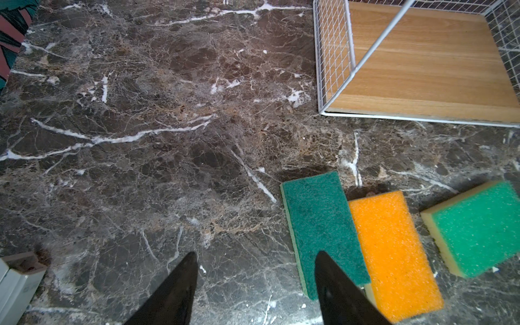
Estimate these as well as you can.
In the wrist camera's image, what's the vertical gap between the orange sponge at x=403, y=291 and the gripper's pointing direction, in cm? Down 11.8 centimeters
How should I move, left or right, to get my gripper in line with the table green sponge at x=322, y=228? Right
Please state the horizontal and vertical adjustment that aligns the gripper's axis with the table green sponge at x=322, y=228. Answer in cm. Right 7.7 centimeters, down 7.0 centimeters
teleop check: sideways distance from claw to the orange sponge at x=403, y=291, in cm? Right 15.9 centimeters
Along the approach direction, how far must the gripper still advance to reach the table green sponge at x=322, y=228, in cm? About 8.6 centimeters
